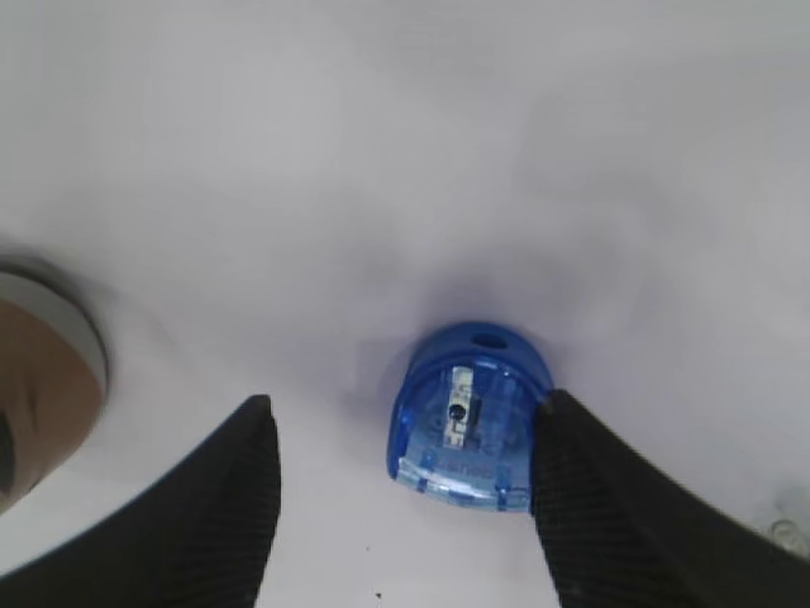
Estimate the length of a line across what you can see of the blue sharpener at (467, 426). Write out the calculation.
Physical size: about 4.1 cm
Opposite edges: (452, 503), (488, 323)
Size in pixels = sqrt((488 - 452)^2 + (503 - 323)^2) = 184 px
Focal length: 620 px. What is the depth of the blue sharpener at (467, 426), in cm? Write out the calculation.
Distance = focal length * physical size / size in pixels = 620 * 4.1 / 184 = 13.8 cm
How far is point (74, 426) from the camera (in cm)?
14.9
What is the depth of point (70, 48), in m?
0.140
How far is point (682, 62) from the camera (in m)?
0.119
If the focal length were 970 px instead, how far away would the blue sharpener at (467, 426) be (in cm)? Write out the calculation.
Distance = focal length * physical size / size in pixels = 970 * 4.1 / 184 = 21.6 cm
